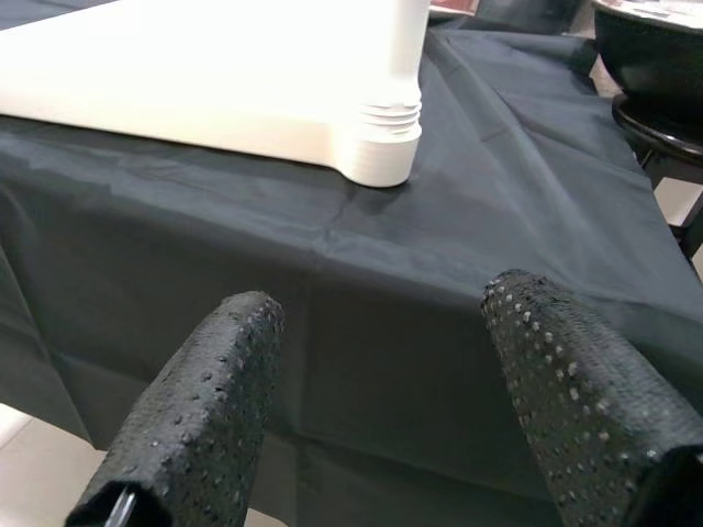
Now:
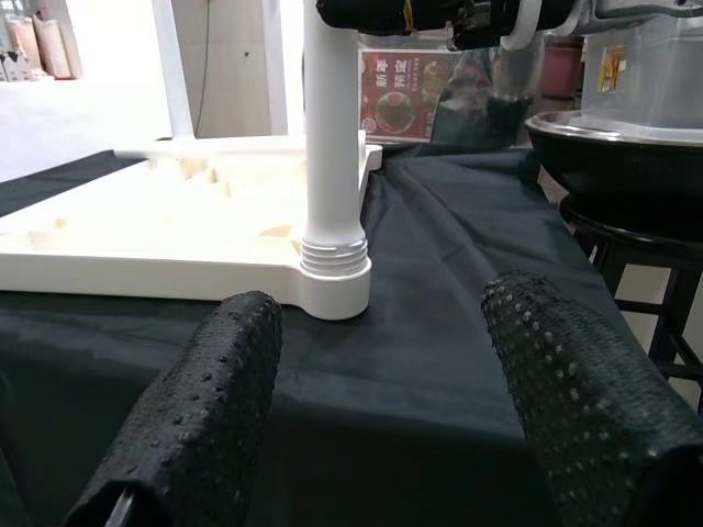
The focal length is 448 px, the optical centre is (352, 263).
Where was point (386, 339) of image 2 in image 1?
[421, 210]
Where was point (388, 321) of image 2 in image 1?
[424, 192]
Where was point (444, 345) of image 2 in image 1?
[481, 223]
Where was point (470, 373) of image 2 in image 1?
[507, 253]
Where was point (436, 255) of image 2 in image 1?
[476, 135]
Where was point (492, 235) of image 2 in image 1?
[537, 122]
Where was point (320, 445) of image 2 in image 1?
[343, 305]
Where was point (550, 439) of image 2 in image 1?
on the gripper
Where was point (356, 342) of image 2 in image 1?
[390, 208]
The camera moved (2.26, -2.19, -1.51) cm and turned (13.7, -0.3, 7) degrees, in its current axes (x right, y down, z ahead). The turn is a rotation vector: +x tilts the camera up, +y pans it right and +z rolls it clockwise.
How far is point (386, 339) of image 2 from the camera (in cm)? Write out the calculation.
Match in image 1: (421, 210)
Lens distortion: small
Corrected for the turn = (421, 210) rotated by (-13.7, 0.3, -7) degrees = (423, 309)
Disparity in x = 423 - 386 = 37 px
Pixels from centre = 423 - 352 = 71 px
Depth = (focal length · move right - pixels from centre · move ahead) / disparity = (448 · 2.26 - 71 · (-1.51)) / 37 = (1012.48 - (-107.21)) / 37 = 1119.69 / 37 = 30.3 cm
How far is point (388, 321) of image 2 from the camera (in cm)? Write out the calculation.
Match in image 1: (424, 192)
Lens distortion: small
Corrected for the turn = (424, 192) rotated by (-13.7, 0.3, -7) degrees = (423, 291)
Disparity in x = 423 - 388 = 35 px
Pixels from centre = 423 - 352 = 71 px
Depth = (focal length · move right - pixels from centre · move ahead) / disparity = (448 · 2.26 - 71 · (-1.51)) / 35 = (1012.48 - (-107.21)) / 35 = 1119.69 / 35 = 32.0 cm
